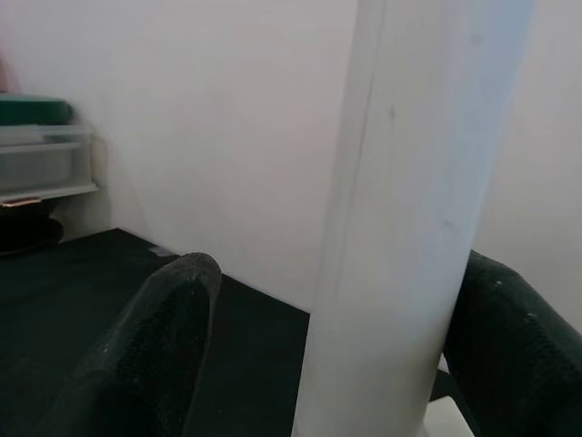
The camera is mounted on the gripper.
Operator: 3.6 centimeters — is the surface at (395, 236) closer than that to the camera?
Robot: no
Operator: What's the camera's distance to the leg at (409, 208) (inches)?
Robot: Roughly 2.6 inches.
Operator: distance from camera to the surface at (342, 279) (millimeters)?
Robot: The surface at (342, 279) sits about 74 millimeters away.
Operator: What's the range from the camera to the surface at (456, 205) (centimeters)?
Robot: It's about 6.8 centimeters away.
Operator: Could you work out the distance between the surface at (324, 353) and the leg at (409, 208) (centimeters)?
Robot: Roughly 3.5 centimeters in a straight line.
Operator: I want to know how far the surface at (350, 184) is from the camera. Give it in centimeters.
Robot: It's about 7.1 centimeters away.
